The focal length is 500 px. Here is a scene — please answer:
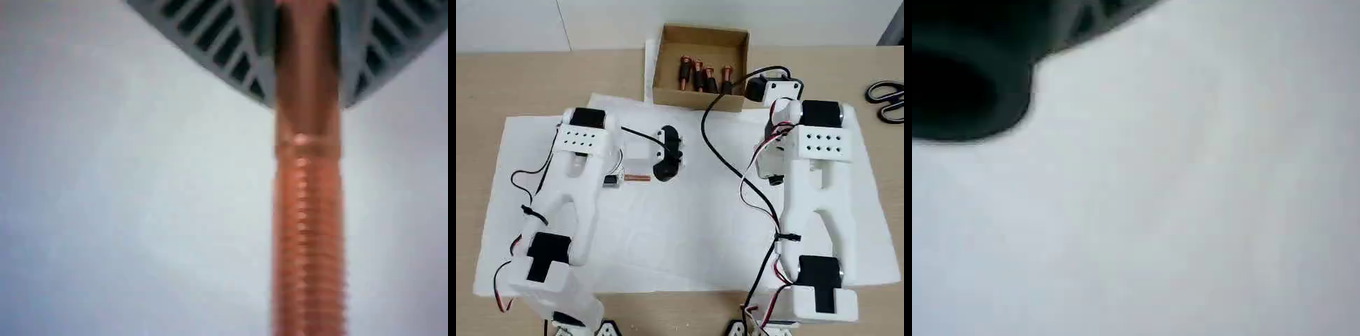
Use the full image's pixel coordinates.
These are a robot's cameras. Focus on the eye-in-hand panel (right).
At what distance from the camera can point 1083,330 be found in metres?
0.248

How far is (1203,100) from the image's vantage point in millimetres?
214

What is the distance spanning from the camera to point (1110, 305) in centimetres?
24.3

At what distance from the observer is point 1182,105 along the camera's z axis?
8.47 inches

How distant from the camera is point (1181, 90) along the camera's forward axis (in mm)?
214

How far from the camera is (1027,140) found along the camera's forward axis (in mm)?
226

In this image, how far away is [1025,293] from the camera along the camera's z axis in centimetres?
24.6

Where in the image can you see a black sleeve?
(927,83)

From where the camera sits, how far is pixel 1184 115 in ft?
0.709
